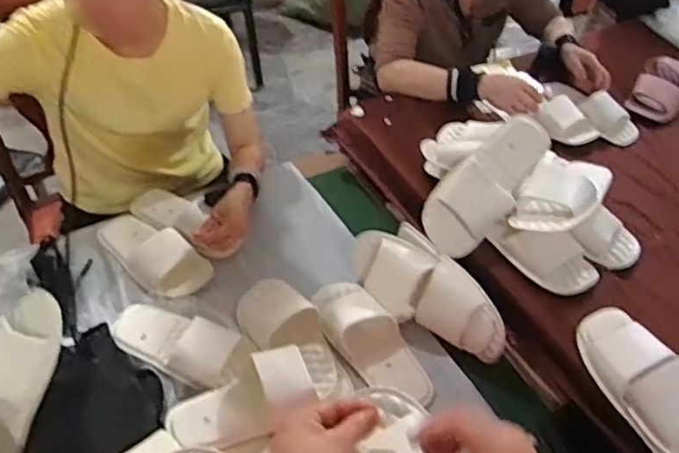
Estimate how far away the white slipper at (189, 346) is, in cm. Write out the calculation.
Edge pixels: (120, 313), (237, 371)
Real span parallel to the image plane ≈ 19.4 cm
Span in the image = √((237 − 120)² + (371 − 313)²) = 131 px
Focal length ≈ 610 px
Distance from the camera = focal length × real span ÷ span in the image = 610 × 19.4 ÷ 131 = 90.3 cm
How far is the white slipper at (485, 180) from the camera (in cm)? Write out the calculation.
Edge pixels: (542, 127), (431, 242)
Real span parallel to the image plane ≈ 26.8 cm
Span in the image = √((542 − 431)² + (242 − 127)²) = 160 px
Distance from the camera = focal length × real span ÷ span in the image = 610 × 26.8 ÷ 160 = 102.2 cm
